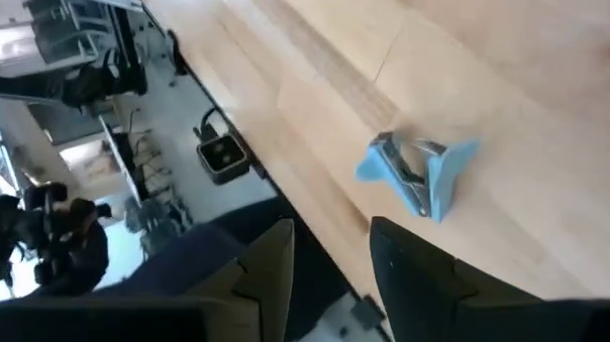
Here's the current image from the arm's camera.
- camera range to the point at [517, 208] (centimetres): 14.8
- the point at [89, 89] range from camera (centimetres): 66.8
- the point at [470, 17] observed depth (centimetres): 13.2
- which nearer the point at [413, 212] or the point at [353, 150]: point at [413, 212]
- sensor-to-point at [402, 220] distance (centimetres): 21.6
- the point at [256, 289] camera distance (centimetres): 6.0
